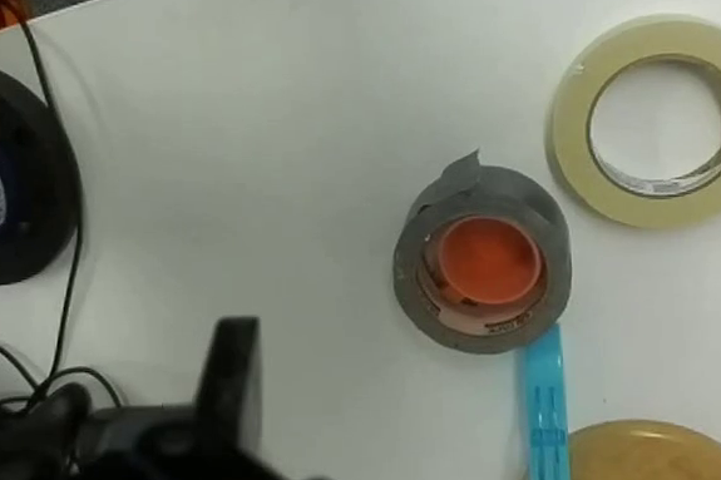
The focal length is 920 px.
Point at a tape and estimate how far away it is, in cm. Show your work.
Pixel: (681, 199)
Endpoints: (617, 219), (714, 25)
Size in the image = √((714 - 617)² + (219 - 25)²) = 217 px
Real size ≈ 11.9 cm
Depth = focal length · real size / size in the image = 920 · 11.9 / 217 = 50.5 cm
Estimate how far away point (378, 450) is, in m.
0.649
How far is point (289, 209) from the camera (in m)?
0.597
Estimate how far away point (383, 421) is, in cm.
63.9
